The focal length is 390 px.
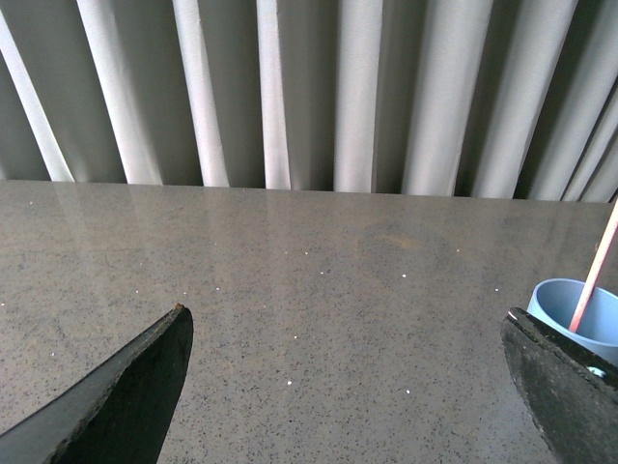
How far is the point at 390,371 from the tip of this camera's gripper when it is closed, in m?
0.305

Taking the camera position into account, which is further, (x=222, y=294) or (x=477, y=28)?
(x=477, y=28)

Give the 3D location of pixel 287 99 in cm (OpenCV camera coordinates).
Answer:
(-3.4, -21.8, 60.9)

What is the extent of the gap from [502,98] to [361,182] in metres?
0.267

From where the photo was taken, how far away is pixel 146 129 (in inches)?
26.22

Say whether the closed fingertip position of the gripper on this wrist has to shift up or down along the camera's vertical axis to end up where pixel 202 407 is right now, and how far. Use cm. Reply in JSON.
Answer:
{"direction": "down", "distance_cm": 13.0}

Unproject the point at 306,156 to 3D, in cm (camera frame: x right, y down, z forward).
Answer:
(-0.3, -14.5, 69.0)

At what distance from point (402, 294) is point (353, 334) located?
0.313 ft

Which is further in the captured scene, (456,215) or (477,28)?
(456,215)

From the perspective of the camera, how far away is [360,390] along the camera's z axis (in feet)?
1.180

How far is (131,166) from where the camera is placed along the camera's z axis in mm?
723

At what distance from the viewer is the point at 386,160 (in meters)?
0.708

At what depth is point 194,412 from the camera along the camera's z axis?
337 millimetres

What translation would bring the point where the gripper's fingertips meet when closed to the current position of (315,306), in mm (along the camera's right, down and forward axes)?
(-1, 61, 355)

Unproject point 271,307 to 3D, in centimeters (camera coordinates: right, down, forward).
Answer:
(-4.3, 8.3, 45.4)

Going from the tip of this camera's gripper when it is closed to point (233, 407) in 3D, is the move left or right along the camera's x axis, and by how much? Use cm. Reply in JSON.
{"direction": "left", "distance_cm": 7.6}

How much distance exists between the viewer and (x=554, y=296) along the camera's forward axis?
1.139 ft

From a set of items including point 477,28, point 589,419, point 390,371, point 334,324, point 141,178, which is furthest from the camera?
point 141,178

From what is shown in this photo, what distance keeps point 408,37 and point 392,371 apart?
0.496 meters

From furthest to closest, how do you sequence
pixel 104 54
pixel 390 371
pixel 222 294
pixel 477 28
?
pixel 104 54
pixel 477 28
pixel 222 294
pixel 390 371

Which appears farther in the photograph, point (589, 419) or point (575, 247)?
point (575, 247)

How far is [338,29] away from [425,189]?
1.036 ft

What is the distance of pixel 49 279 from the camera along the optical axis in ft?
1.634

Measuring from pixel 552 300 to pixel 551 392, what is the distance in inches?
12.54

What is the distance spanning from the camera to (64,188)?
746 millimetres

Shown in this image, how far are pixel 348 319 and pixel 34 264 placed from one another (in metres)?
0.437

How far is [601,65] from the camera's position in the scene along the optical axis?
0.566 m
